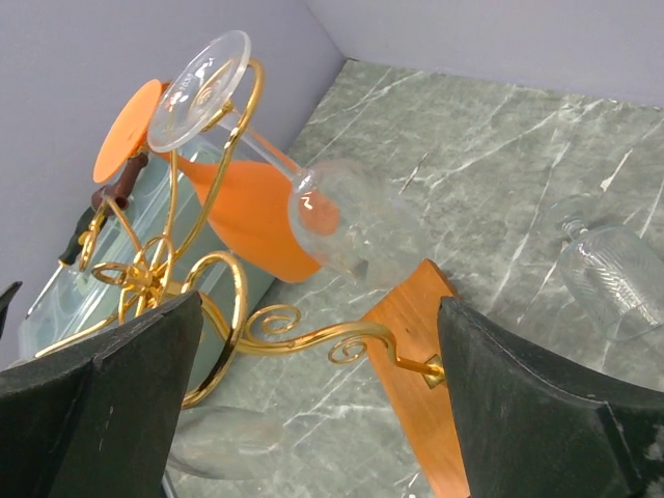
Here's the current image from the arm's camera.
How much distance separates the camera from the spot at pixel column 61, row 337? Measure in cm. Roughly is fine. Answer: ~55 centimeters
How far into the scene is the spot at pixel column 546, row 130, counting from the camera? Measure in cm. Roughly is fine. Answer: ~50 centimeters
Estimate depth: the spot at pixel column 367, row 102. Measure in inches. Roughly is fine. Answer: ~28 inches
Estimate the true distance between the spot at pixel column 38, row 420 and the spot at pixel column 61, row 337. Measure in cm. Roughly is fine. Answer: ~57 centimeters
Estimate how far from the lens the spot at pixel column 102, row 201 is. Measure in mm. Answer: ~582 millimeters
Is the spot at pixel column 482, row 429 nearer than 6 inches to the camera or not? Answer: yes
